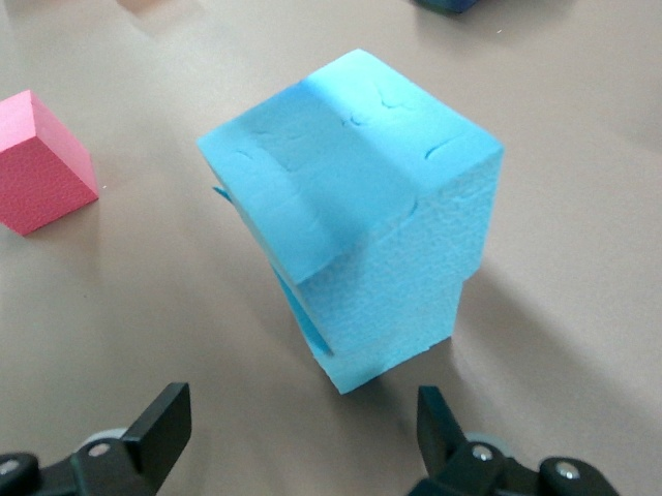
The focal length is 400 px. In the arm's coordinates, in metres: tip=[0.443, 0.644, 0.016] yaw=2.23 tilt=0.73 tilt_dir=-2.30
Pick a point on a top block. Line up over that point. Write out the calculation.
Top block: at (352, 186)
Where the gripper would land: (318, 408)
Offset right in the image: about 0.032 m
Offset up in the image: about 0.027 m
Image right, in the arm's axes = (cos(yaw), sin(yaw)) = (cos(2.23), sin(2.23)) = (-0.612, 0.790)
Image up, in the arm's axes = (-sin(yaw), cos(yaw)) = (-0.790, -0.612)
Move = offset right * image right + offset up * image up = 0.032 * (-0.612, 0.790) + 0.027 * (-0.790, -0.612) = (-0.041, 0.009) m
Goal = tip + move = (0.443, 0.644) + (-0.041, 0.009) = (0.402, 0.653) m
Distance to move = sqrt((-0.041)^2 + 0.009^2) = 0.042 m
Lined up before the move (within 0.02 m)? 0.042 >= 0.02, so no
